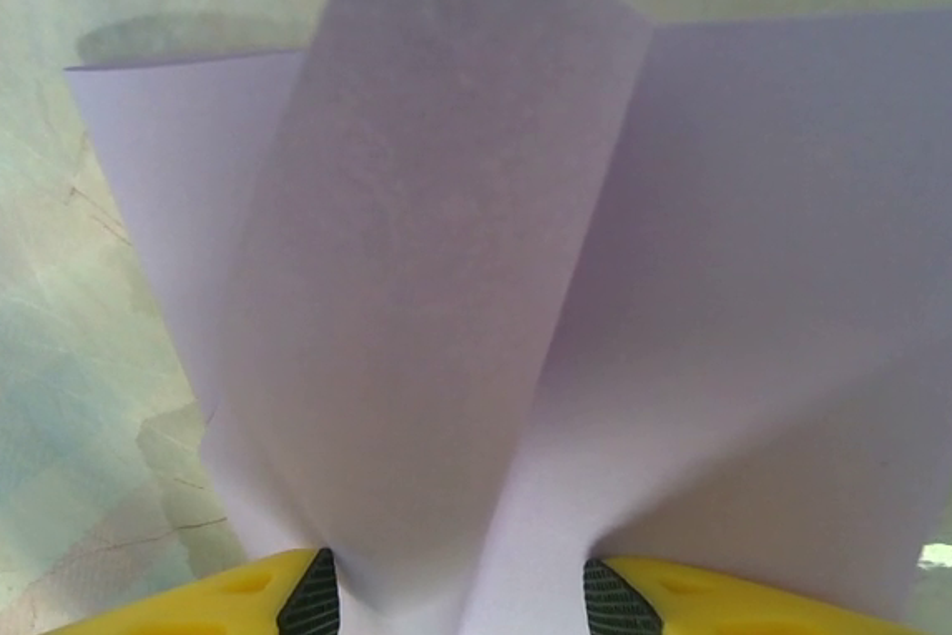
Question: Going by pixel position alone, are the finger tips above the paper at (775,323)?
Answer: no

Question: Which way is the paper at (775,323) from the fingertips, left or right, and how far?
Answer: 1 inch right

